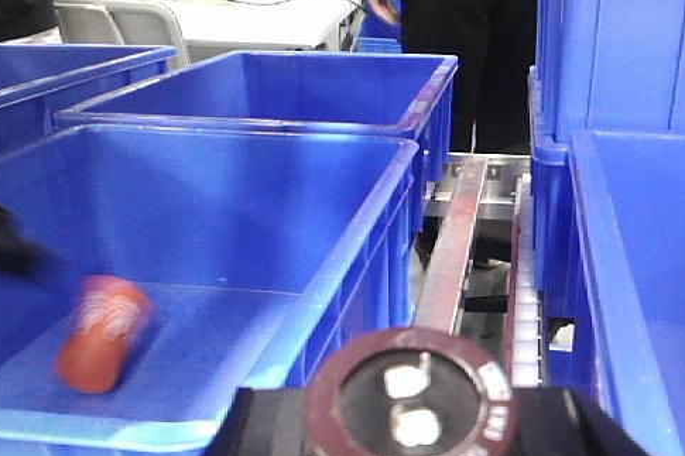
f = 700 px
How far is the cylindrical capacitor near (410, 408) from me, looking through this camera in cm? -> 9.5 cm.
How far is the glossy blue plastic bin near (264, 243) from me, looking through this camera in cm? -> 64.2 cm.
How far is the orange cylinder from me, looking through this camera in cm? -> 54.7 cm.
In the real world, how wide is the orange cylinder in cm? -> 4.5 cm.
